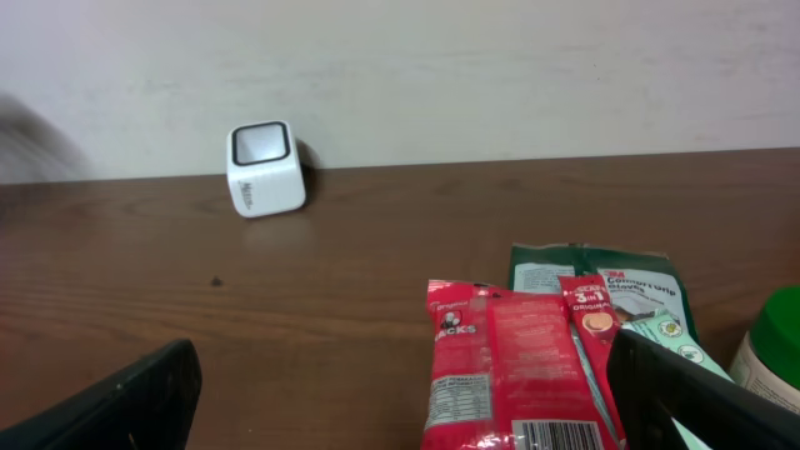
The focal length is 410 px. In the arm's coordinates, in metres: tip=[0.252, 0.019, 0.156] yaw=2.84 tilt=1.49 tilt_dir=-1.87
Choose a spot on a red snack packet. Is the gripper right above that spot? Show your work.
Red snack packet: pixel (513, 368)
Going straight down, the gripper lands: below the image
Gap right in the image ≈ 0.058 m
Gap up in the image ≈ 0.105 m
Image right, in the arm's axes = (cos(yaw), sin(yaw)) = (cos(2.84), sin(2.84)) = (-0.955, 0.297)
Image up, in the arm's axes = (-sin(yaw), cos(yaw)) = (-0.297, -0.955)
Move = gap right · image right + gap up · image up = 0.058 · (-0.955, 0.297) + 0.105 · (-0.297, -0.955) = (-0.087, -0.083) m
Target = tip + move = (0.252, 0.019) + (-0.087, -0.083) = (0.165, -0.064) m
Distance to move = √((-0.087)² + (-0.083)²) = 0.120 m
Lined up (within 0.02 m)? 0.120 ≥ 0.02, so no
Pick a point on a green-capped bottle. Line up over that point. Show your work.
Green-capped bottle: pixel (774, 344)
Going straight down, the gripper lands: below the image
Gap right in the image ≈ 0.183 m
Gap up in the image ≈ 0.084 m
Image right, in the arm's axes = (cos(yaw), sin(yaw)) = (cos(2.84), sin(2.84)) = (-0.955, 0.297)
Image up, in the arm's axes = (-sin(yaw), cos(yaw)) = (-0.297, -0.955)
Move = gap right · image right + gap up · image up = 0.183 · (-0.955, 0.297) + 0.084 · (-0.297, -0.955) = (-0.200, -0.026) m
Target = tip + move = (0.252, 0.019) + (-0.200, -0.026) = (0.052, -0.007) m
Distance to move = √((-0.200)² + (-0.026)²) = 0.202 m
Lined up already (within 0.02 m)? 0.202 ≥ 0.02, so no
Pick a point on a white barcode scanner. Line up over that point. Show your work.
White barcode scanner: pixel (265, 169)
Going straight down, the gripper lands: below the image
Gap right in the image ≈ -0.166 m
Gap up in the image ≈ 0.385 m
Image right, in the arm's axes = (cos(yaw), sin(yaw)) = (cos(2.84), sin(2.84)) = (-0.955, 0.297)
Image up, in the arm's axes = (-sin(yaw), cos(yaw)) = (-0.297, -0.955)
Move = gap right · image right + gap up · image up = -0.166 · (-0.955, 0.297) + 0.385 · (-0.297, -0.955) = (0.044, -0.417) m
Target = tip + move = (0.252, 0.019) + (0.044, -0.417) = (0.296, -0.398) m
Distance to move = √(0.044² + (-0.417)²) = 0.419 m
Lined up already (within 0.02 m)? 0.419 ≥ 0.02, so no
